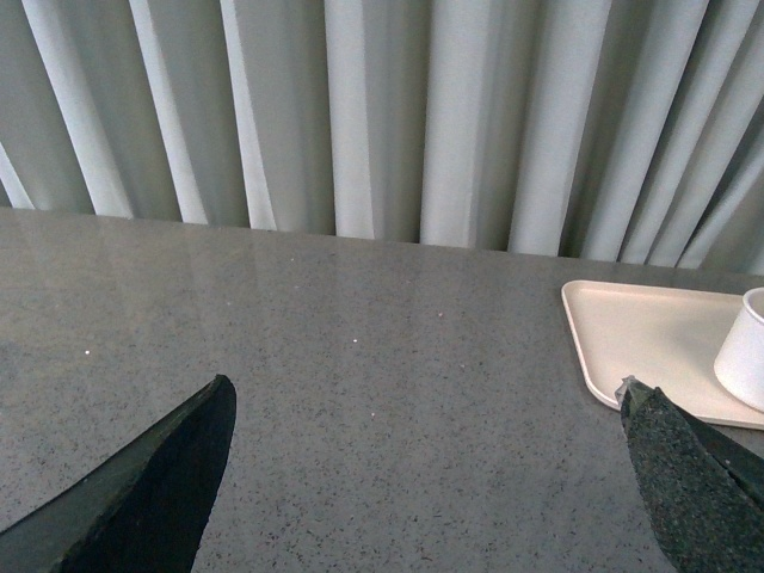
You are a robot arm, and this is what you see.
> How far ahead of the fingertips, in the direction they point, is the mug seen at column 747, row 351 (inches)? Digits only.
9.8
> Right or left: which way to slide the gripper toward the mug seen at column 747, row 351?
right
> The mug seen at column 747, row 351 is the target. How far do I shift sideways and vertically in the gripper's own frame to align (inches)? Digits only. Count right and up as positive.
(12.1, -7.0)
